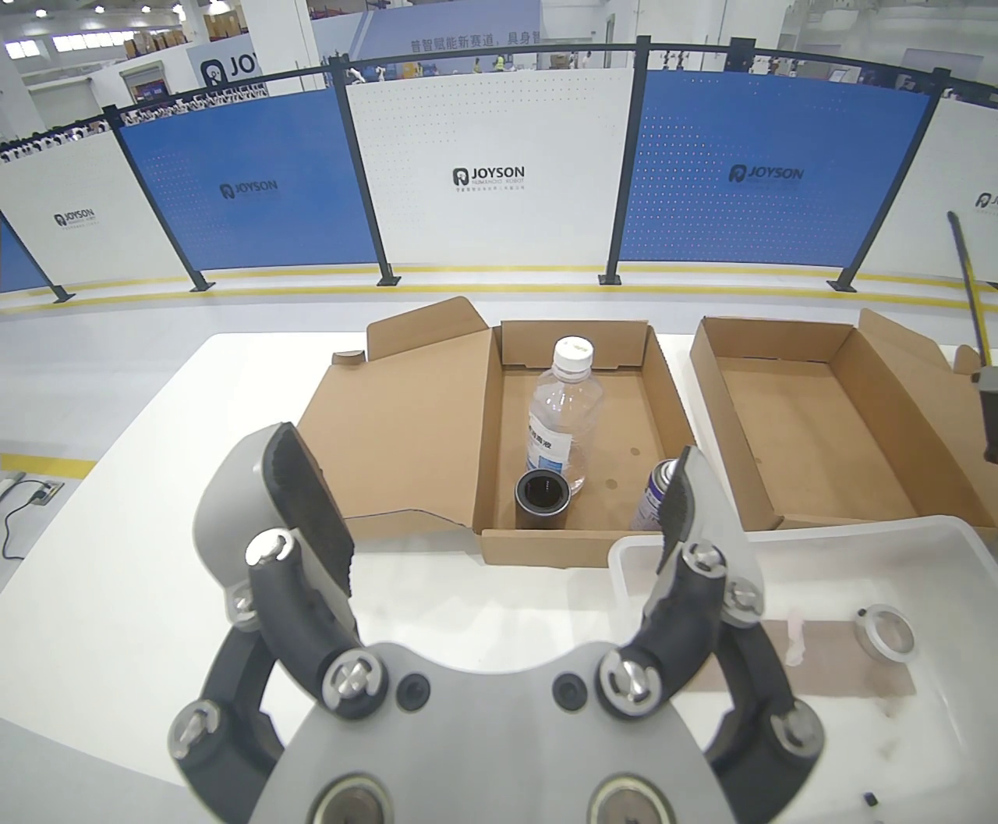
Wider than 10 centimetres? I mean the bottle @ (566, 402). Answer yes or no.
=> No
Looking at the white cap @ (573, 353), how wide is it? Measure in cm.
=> 3.0
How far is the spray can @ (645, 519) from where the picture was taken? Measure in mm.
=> 341
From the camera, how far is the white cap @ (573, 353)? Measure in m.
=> 0.288
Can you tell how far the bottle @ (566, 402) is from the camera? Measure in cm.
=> 31.1
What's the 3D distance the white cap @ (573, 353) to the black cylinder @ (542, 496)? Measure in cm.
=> 13.9
